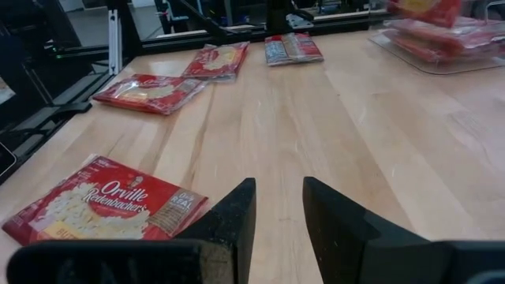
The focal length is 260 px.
the top red popcorn packet @ <216, 63> left-right relation to gripper ... left
TCP line-up move for the red wrapper @ <111, 203> ... left: 13.9 cm, down: 7.6 cm
forward reach from the jaw tips to the red wrapper @ <111, 203> ... 9.9 cm
